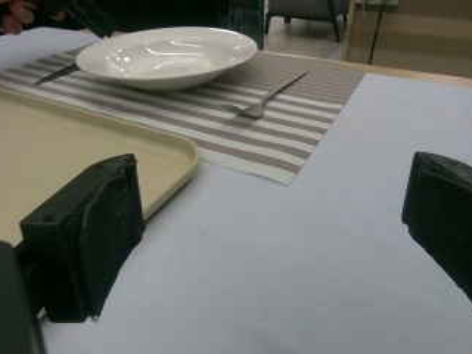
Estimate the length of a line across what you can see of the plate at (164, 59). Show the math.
Actual size ≈ 19.4 cm
Opposite edges: (77, 59), (247, 59)
Size in pixels = 247 − 77 = 170 px
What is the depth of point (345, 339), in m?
0.14
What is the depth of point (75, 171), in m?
0.24
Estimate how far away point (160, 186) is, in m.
0.23
